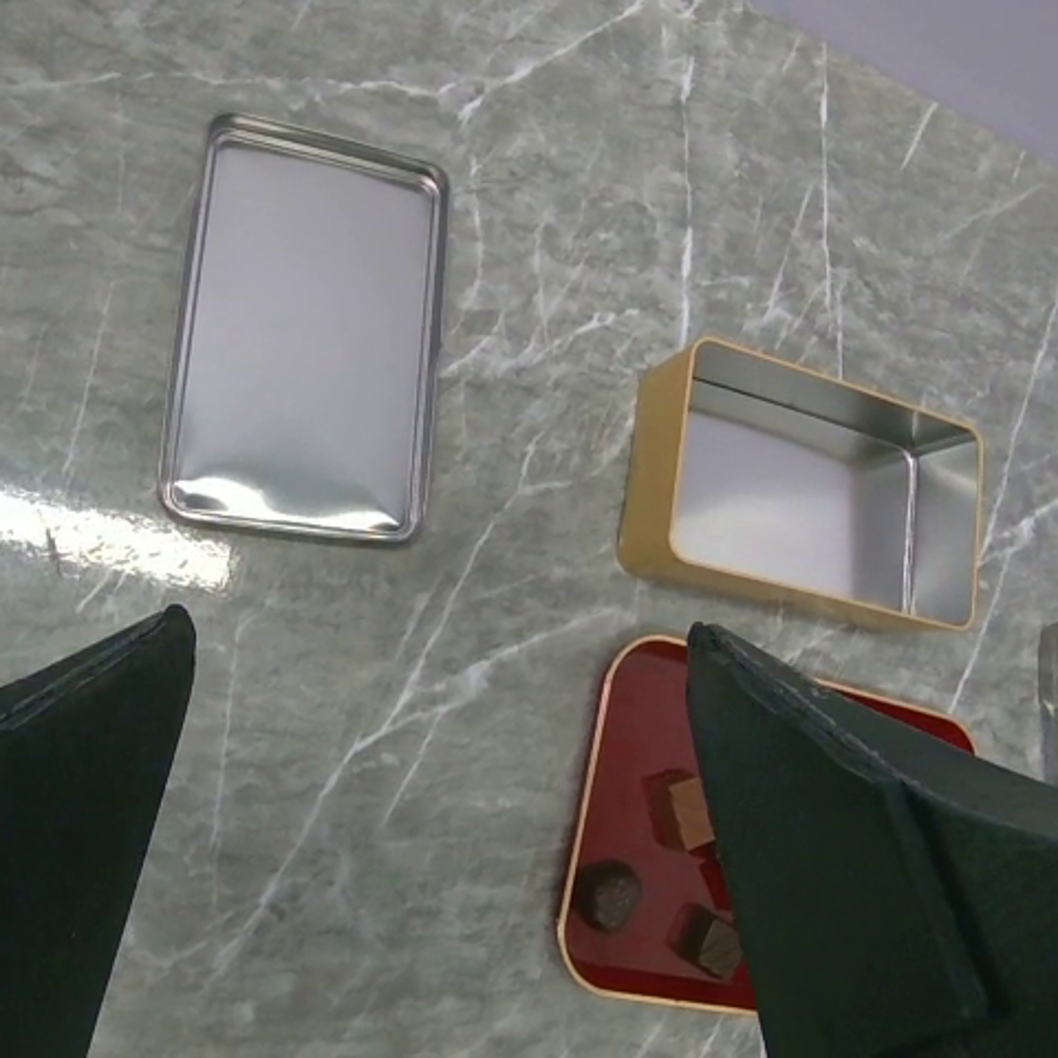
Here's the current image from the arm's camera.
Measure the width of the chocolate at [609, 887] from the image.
Approx. 32 mm.

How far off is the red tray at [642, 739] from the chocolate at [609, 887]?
Approx. 73 mm.

